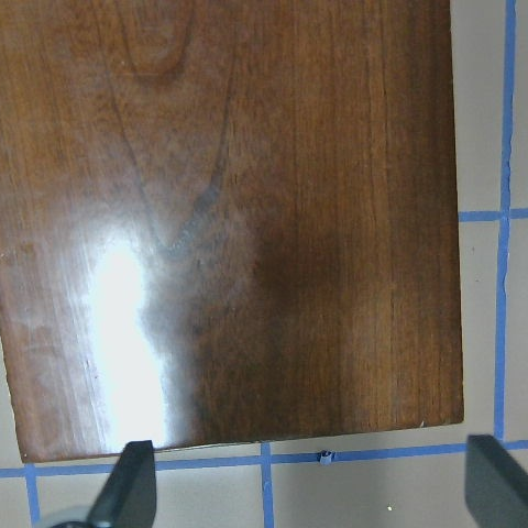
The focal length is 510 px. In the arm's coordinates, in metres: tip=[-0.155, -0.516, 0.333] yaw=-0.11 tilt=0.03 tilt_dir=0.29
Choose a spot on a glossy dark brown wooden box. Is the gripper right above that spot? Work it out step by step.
Glossy dark brown wooden box: at (220, 219)
Where the gripper would land: (284, 343)
Error right in the picture ~ -0.034 m
Error up in the picture ~ 0.072 m
Picture right, in the arm's axes = (cos(yaw), sin(yaw)) = (cos(-0.11), sin(-0.11)) = (0.994, -0.110)
Picture up, in the arm's axes = (-sin(yaw), cos(yaw)) = (0.110, 0.994)
Move = error right * picture right + error up * picture up = -0.034 * (0.994, -0.110) + 0.072 * (0.110, 0.994) = (-0.026, 0.075) m
Goal = tip + move = (-0.155, -0.516) + (-0.026, 0.075) = (-0.181, -0.441) m
Distance to move = sqrt((-0.026)**2 + 0.075**2) = 0.079 m
Lined up (within 0.02 m)? 0.079 >= 0.02, so no
